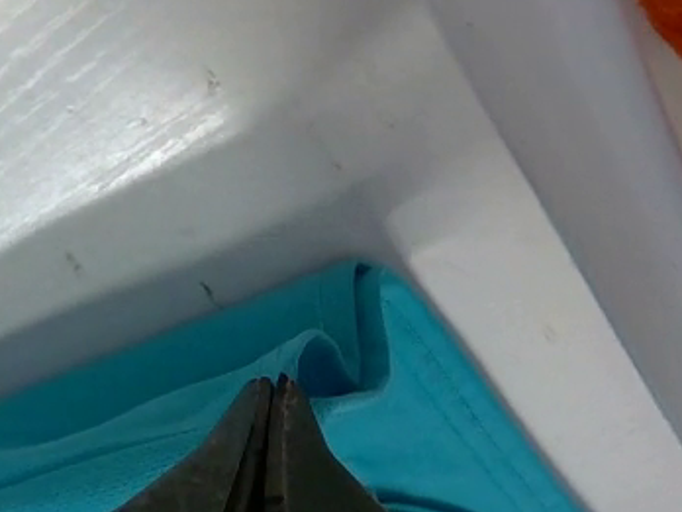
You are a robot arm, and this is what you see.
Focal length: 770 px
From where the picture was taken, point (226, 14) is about 0.163 meters away.
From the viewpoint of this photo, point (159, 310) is 0.206 meters away.
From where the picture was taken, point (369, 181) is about 0.192 meters away.
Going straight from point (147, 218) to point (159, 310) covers 0.029 meters.
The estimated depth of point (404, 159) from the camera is 0.189 meters.
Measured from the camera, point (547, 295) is 0.222 meters away.
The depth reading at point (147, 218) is 0.189 meters.
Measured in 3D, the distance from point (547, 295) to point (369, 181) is 0.067 meters.
